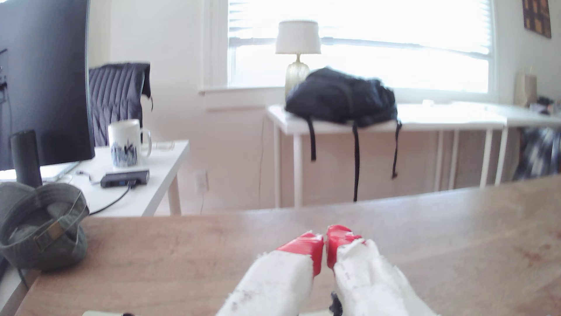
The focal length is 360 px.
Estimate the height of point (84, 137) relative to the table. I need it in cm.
Around 13.6 cm
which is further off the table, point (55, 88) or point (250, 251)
Point (55, 88)
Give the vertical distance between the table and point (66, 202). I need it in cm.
Around 5.2 cm
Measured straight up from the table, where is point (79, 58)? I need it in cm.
Around 28.4 cm
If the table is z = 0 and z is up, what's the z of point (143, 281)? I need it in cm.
Around 0.0 cm
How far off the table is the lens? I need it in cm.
Around 24.3 cm
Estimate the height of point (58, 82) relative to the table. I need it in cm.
Around 24.7 cm
